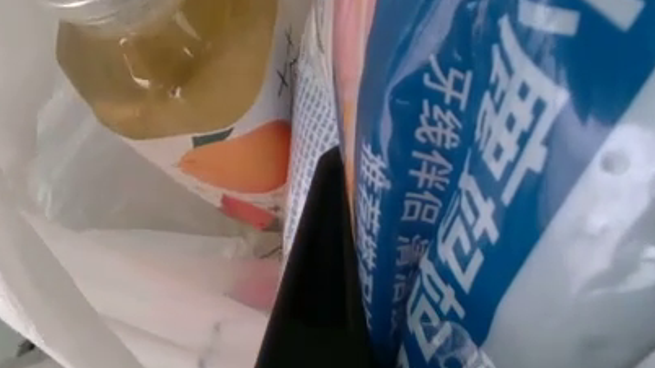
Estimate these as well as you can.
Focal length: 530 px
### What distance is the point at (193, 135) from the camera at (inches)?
About 5.6 in

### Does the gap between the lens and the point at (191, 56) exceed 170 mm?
No

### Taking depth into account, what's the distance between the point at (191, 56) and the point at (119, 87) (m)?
About 0.020 m

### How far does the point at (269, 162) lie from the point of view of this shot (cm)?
About 15.9 cm

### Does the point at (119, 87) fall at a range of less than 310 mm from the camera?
Yes

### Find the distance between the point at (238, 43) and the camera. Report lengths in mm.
About 135 mm

